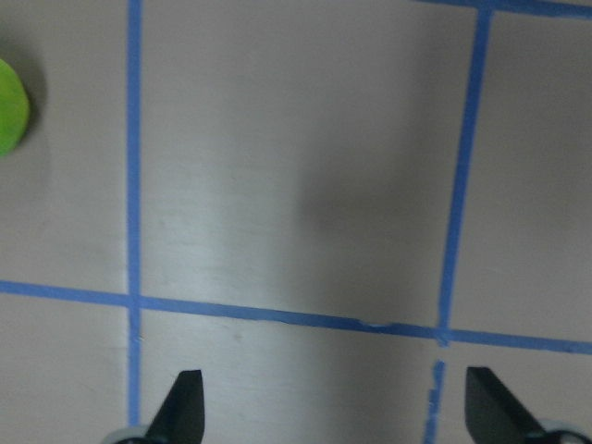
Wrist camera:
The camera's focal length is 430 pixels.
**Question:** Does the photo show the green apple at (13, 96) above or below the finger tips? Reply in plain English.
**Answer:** In the photo, the green apple at (13, 96) is above the finger tips.

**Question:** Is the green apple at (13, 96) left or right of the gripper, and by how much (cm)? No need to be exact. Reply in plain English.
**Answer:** For the fingers to line up with the green apple at (13, 96), the hand should shift 21cm left.

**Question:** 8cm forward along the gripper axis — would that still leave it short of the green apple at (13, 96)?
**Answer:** yes

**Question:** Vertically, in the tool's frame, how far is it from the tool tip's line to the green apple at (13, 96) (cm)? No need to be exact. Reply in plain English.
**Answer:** Viewed through the wrist-mounted camera, the green apple at (13, 96) is displaced vertically from the gripper's boresight by 13cm up.

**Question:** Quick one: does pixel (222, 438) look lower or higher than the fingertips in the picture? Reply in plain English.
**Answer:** Pixel (222, 438) is lower in the picture.

